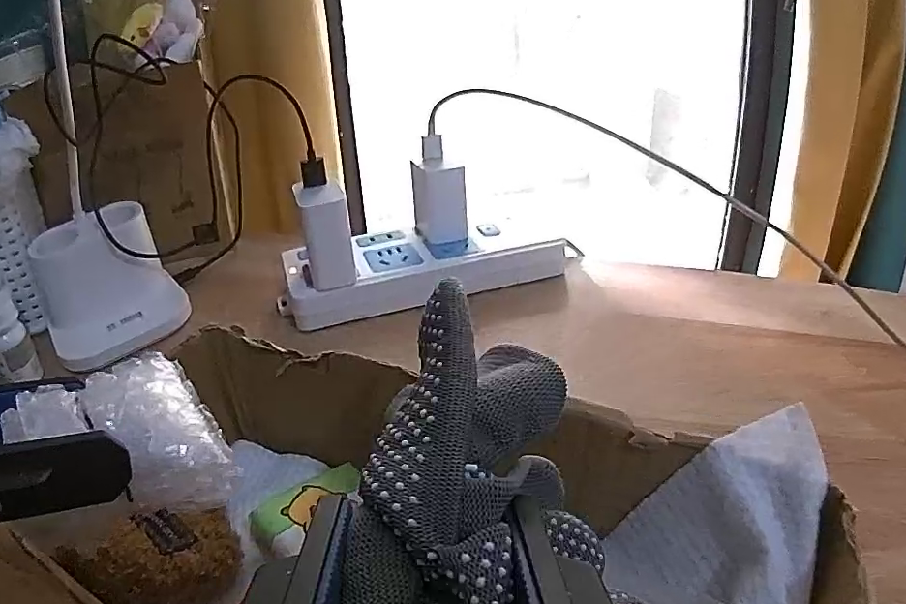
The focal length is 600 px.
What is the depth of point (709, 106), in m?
1.151
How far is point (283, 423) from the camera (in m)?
0.260
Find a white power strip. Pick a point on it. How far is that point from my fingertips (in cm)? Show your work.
Where the fingertips would meet: pixel (428, 519), depth ≈ 12.9 cm
White power strip: pixel (403, 269), depth ≈ 37.6 cm
Forward = object depth − fingertip depth = 37.6 − 12.9 = 24.7 cm
Right of the fingertips ≈ -1.4 cm
Down from the fingertips ≈ -9.1 cm
Total distance = √(forward² + right² + down²) = √(24.7² + (-1.4)² + (-9.1)²) = 26.4 cm
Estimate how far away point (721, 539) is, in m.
0.166
